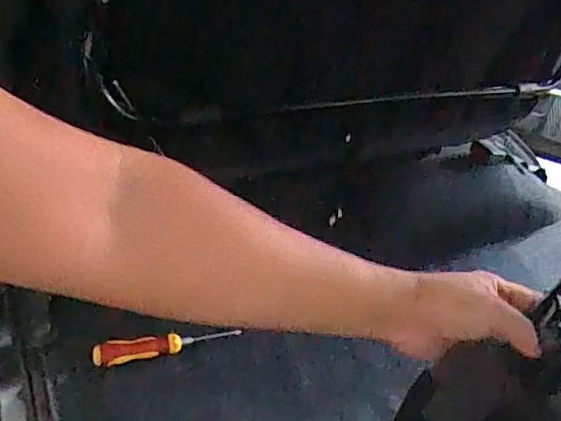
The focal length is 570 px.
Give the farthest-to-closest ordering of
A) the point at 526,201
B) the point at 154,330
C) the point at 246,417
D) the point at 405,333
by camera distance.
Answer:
1. the point at 526,201
2. the point at 154,330
3. the point at 246,417
4. the point at 405,333

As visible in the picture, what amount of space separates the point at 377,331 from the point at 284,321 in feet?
0.257

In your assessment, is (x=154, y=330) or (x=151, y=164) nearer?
(x=151, y=164)

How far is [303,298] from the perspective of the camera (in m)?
0.424

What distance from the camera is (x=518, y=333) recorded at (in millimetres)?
440

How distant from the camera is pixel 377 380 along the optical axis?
2.651 feet

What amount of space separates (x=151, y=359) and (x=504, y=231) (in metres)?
0.774

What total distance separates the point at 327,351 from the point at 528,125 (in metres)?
1.407

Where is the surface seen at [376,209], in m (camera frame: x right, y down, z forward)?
(0.197, -0.003, 1.165)

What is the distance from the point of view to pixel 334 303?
0.435 metres

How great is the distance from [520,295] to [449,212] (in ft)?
2.243

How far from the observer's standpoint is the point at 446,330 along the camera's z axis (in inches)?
17.69

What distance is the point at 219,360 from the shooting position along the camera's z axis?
0.835 m

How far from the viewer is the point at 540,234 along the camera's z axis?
1.224 metres

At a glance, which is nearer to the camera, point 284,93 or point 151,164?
point 151,164

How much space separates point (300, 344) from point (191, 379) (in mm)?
165

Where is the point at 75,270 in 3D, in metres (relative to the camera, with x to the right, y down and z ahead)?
(-0.116, 0.034, 0.327)

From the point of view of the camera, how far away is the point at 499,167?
3.671 ft

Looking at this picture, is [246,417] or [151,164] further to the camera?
[246,417]

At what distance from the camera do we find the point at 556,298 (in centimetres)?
46.6

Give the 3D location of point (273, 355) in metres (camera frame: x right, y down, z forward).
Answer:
(-0.010, 0.214, 0.840)

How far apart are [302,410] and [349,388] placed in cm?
7.4

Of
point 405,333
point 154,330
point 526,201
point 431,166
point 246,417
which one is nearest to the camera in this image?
point 405,333
